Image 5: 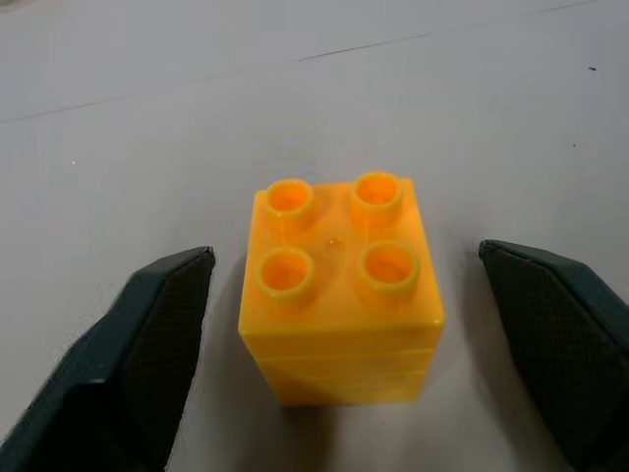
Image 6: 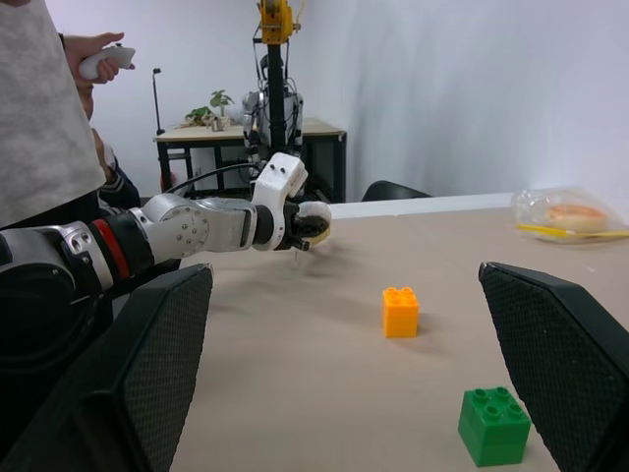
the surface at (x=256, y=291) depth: 47.0 cm
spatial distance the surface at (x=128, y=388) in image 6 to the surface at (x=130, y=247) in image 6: 30.9 cm
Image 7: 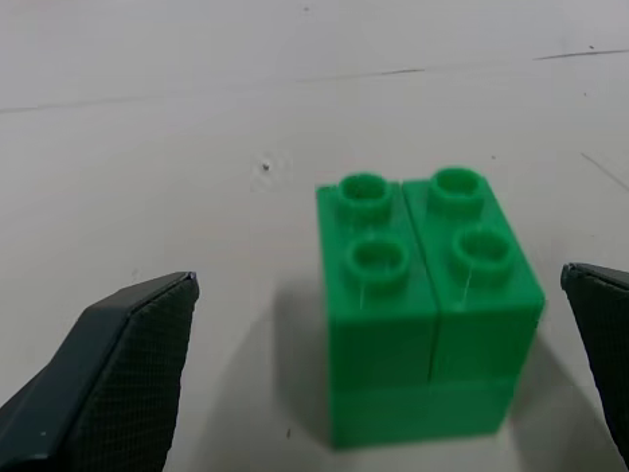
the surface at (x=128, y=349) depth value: 6.9 cm
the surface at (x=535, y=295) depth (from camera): 8.0 cm
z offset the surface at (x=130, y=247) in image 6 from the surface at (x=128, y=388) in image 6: 28.0 cm
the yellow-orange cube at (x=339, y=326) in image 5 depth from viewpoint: 6.4 cm
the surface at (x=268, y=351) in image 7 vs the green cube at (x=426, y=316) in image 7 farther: the surface at (x=268, y=351) in image 7
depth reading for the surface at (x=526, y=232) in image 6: 64.7 cm
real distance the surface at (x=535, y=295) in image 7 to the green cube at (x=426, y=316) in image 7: 1.7 cm
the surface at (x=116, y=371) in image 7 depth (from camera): 6.5 cm
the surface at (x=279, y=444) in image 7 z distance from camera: 10.5 cm
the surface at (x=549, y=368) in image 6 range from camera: 7.3 cm
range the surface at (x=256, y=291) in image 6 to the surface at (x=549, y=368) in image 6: 41.4 cm
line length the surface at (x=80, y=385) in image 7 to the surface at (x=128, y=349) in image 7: 0.9 cm
